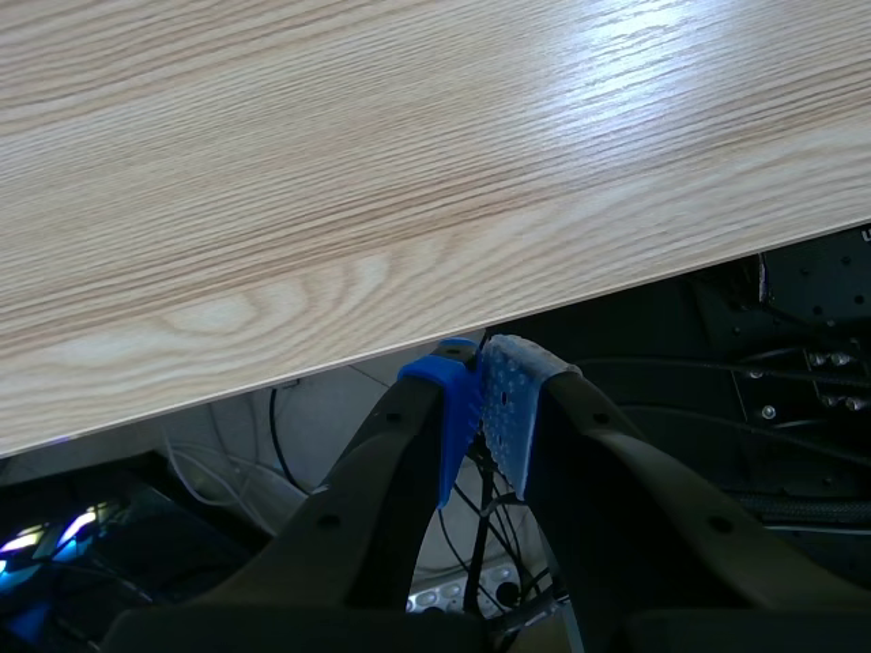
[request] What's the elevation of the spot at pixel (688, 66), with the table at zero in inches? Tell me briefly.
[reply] Its height is 0.0 in.
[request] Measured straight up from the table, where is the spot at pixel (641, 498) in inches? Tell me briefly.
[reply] It's 4.5 in up.
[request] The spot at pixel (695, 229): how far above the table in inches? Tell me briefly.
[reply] Its height is 0.0 in.
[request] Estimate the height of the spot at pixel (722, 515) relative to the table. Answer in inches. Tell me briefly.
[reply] It's 4.7 in up.
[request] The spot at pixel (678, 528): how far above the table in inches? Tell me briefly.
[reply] Its height is 4.9 in.
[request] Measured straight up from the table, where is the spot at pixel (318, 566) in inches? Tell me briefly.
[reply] Its height is 5.2 in.
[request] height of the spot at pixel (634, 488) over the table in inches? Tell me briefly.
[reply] Its height is 4.5 in.
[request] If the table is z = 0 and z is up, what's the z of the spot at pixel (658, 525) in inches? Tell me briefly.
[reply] Its height is 4.7 in.
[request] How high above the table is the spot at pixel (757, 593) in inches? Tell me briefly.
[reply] Its height is 5.2 in.
